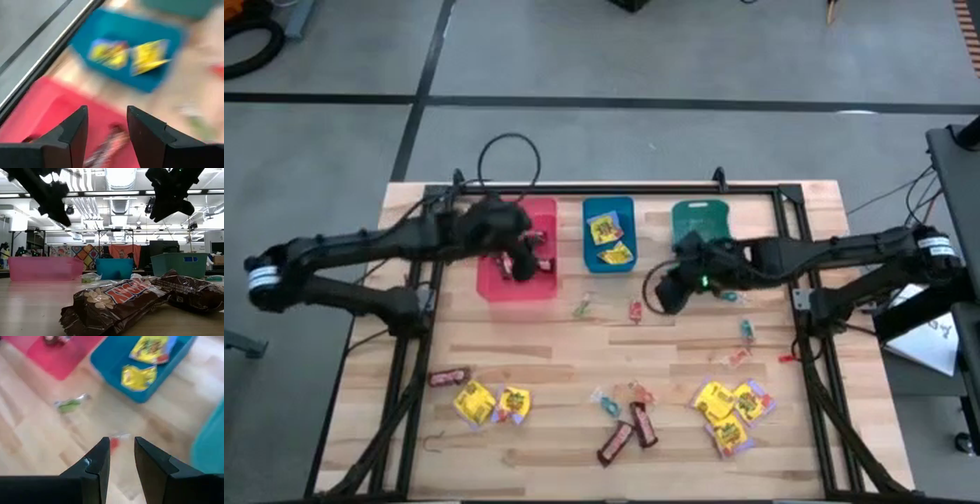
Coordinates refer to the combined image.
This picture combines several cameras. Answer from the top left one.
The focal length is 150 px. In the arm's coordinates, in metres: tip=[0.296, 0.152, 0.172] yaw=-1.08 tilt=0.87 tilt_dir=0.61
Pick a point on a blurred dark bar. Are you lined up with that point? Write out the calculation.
Blurred dark bar: pixel (106, 144)
Going straight down, the gripper lands at: (114, 143)
Error right in the picture: about -0.012 m
Error up in the picture: about -0.001 m
Picture right, in the arm's axes = (cos(yaw), sin(yaw)) = (cos(-1.08), sin(-1.08)) = (0.471, -0.882)
Picture up, in the arm's axes = (-sin(yaw), cos(yaw)) = (0.882, 0.471)
Move = error right * picture right + error up * picture up = -0.012 * (0.471, -0.882) + (-0.001) * (0.882, 0.471) = (-0.007, 0.010) m
Target = tip + move = (0.296, 0.152) + (-0.007, 0.010) = (0.289, 0.162) m
Length of the move = sqrt((-0.007)^2 + 0.010^2) = 0.012 m
Lined up (within 0.02 m)? 0.012 < 0.02, so yes
